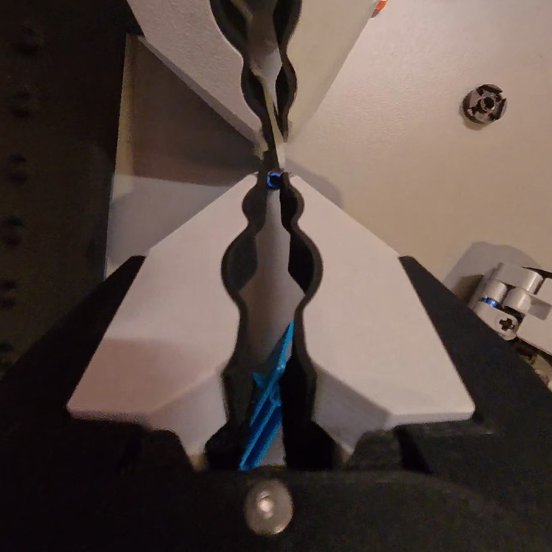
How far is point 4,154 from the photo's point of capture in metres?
0.138

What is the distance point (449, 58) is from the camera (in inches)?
6.42

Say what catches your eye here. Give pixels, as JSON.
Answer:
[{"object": "small blue pin", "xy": [274, 180]}]

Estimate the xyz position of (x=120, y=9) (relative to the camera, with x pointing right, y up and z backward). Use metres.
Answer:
(-0.036, 0.062, -0.088)

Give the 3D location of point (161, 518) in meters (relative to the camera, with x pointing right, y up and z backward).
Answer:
(-0.013, -0.027, -0.053)

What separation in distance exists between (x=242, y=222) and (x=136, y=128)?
0.278 ft

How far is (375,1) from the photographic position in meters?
0.094

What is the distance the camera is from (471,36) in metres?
0.162

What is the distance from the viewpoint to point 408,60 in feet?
0.531

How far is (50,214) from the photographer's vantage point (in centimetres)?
14.4

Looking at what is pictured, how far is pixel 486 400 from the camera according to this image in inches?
2.72

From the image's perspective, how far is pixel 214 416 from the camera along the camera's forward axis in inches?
2.97
